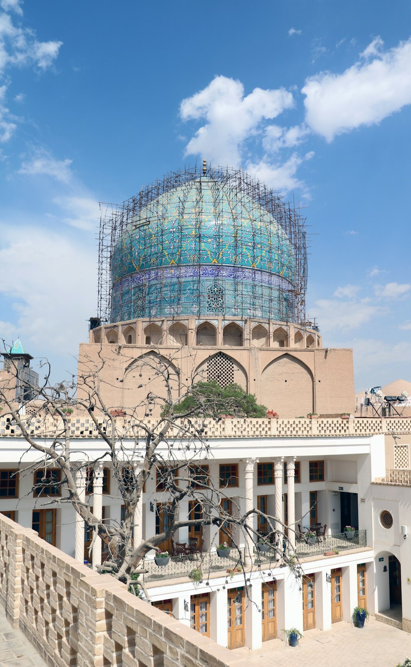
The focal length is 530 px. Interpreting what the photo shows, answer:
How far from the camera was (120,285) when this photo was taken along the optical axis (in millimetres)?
40125

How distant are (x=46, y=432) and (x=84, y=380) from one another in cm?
510

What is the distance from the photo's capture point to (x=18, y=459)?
15.4 metres

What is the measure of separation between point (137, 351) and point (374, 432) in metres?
15.6

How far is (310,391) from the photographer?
3388cm

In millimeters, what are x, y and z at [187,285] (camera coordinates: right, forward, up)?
(-1232, 36406, 3284)

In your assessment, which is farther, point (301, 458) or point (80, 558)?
point (301, 458)

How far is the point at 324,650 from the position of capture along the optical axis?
17.5m

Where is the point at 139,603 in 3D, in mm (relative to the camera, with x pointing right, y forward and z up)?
(-569, 4531, -2319)

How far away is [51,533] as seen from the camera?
17.6m

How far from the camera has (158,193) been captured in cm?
4203

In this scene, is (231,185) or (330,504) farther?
(231,185)

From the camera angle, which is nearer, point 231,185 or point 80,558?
point 80,558

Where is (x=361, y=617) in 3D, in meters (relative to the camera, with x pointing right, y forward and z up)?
(5.74, 19.52, -10.49)

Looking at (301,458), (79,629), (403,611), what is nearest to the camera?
(79,629)

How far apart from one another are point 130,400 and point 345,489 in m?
13.9

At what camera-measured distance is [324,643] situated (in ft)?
59.6

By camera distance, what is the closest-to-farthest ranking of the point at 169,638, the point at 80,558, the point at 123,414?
1. the point at 169,638
2. the point at 123,414
3. the point at 80,558

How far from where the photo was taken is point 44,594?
642 cm

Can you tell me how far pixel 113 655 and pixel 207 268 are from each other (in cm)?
3260

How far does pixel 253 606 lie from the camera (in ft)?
58.9

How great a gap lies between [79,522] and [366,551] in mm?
11103

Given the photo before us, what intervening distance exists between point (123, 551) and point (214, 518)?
1.92 m
